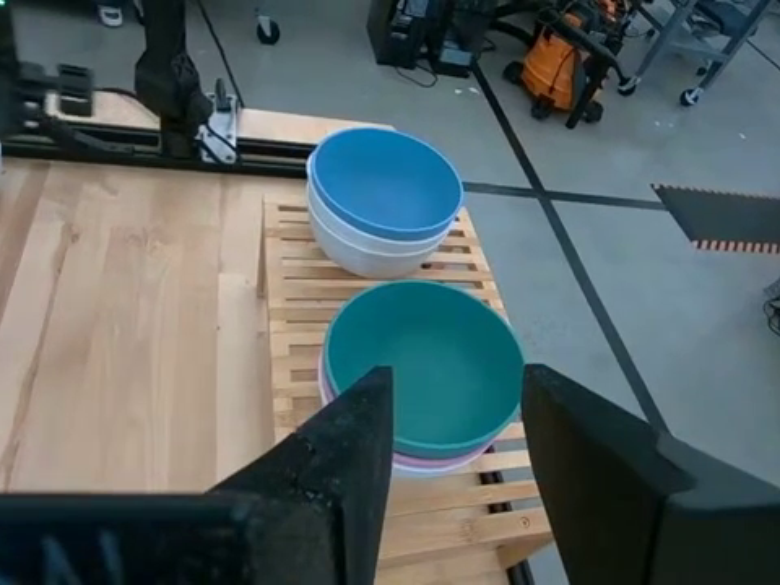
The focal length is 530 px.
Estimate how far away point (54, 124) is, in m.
0.734
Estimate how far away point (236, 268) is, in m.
0.734
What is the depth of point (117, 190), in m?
0.767
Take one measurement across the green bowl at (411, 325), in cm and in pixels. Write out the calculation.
Actual span: about 14.5 cm
Opposite edges: (357, 296), (498, 433)
Apparent span = sqrt((498 - 357)^2 + (433 - 296)^2) = 197 px
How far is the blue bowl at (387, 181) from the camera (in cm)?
49.5
